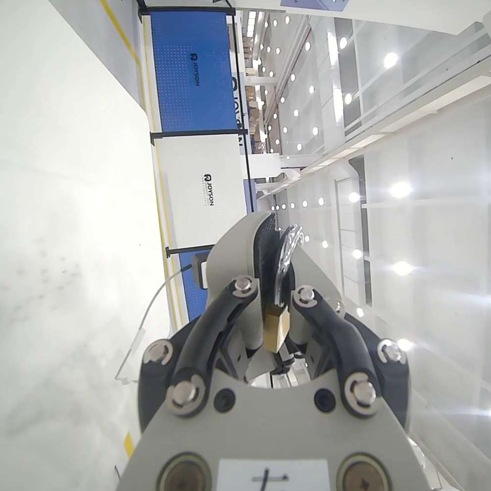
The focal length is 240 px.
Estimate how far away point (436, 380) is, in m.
3.89
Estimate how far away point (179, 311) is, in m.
2.88
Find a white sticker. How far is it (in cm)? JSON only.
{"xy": [274, 476], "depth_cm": 4.6}
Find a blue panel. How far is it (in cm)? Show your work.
Pixel: (191, 69)
Edge pixels: (187, 11), (199, 130)
Size in the image = √((199 - 187)² + (130 - 11)²) = 120 px
Real size ≈ 138.5 cm
Distance from the camera = focal length · real size / size in the image = 240 · 138.5 / 120 = 277.0 cm
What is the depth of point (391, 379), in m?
0.07
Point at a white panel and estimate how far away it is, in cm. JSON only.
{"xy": [205, 193], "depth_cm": 290.3}
